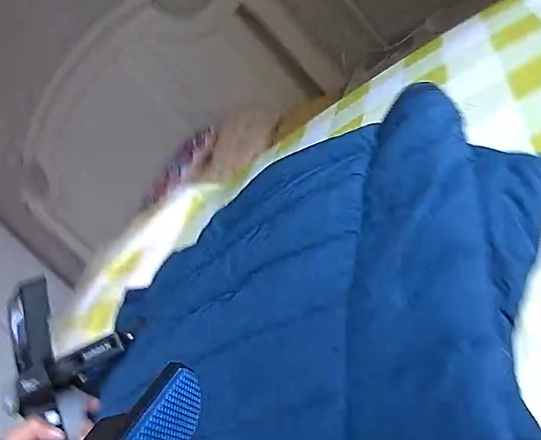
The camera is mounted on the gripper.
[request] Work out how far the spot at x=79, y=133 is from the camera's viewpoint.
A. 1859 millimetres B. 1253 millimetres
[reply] A
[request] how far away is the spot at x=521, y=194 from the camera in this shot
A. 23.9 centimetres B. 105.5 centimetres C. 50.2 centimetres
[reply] A
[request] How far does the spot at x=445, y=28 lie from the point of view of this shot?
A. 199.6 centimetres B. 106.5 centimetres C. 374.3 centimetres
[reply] B
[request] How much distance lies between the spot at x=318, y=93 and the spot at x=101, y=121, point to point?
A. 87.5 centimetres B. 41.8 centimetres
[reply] A
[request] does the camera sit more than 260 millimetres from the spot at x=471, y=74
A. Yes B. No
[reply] A
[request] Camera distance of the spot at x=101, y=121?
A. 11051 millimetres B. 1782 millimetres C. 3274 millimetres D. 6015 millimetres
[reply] B
